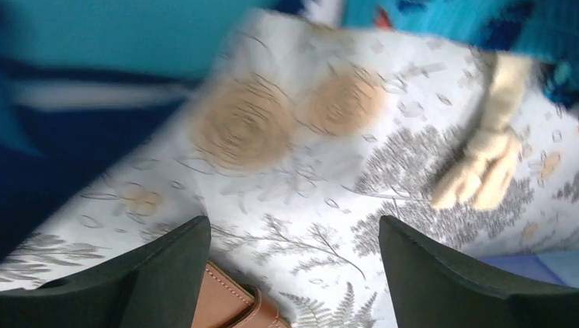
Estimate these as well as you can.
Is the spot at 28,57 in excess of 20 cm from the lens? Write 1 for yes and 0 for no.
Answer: 0
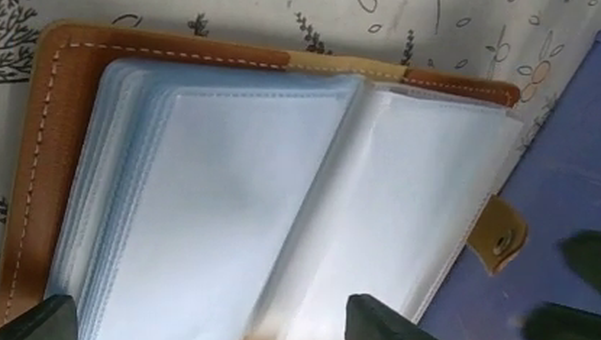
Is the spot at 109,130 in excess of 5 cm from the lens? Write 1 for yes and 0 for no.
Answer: 1
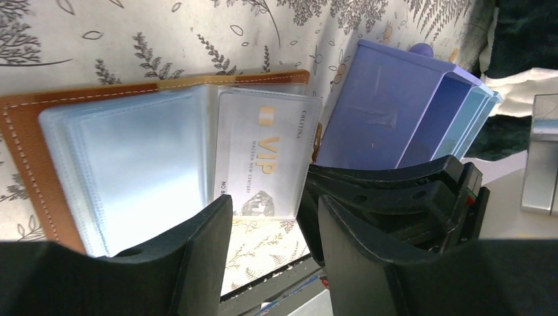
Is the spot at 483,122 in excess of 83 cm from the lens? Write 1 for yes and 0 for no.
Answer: 0
